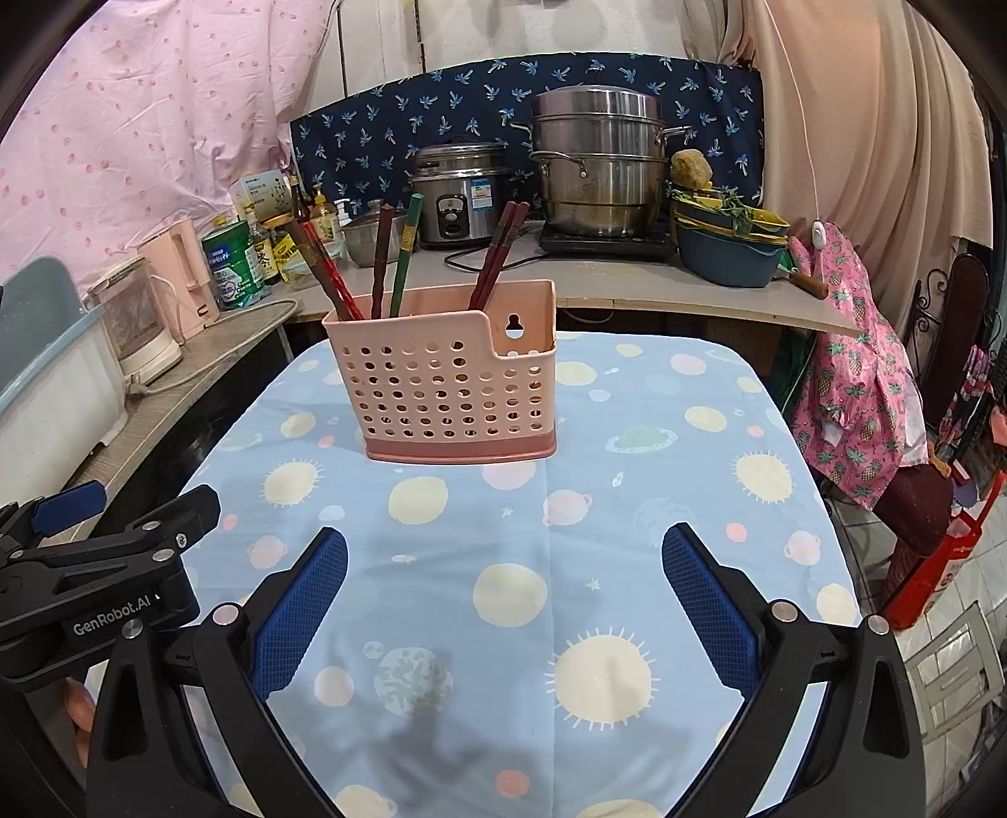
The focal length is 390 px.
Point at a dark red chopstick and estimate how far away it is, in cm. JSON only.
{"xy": [515, 225], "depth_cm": 27.1}
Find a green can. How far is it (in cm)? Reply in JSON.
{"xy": [232, 262], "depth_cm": 67.5}
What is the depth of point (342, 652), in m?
0.21
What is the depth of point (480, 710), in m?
0.19
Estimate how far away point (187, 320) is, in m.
0.57
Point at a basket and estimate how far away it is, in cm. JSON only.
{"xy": [445, 382], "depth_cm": 30.4}
